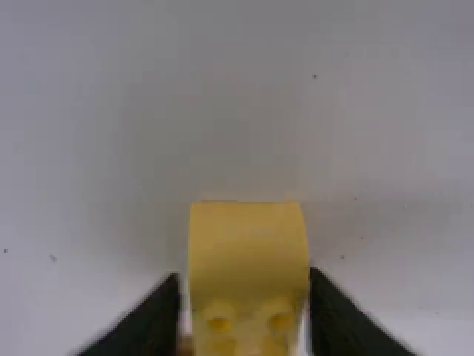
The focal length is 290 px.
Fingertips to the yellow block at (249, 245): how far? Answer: 1.0 in
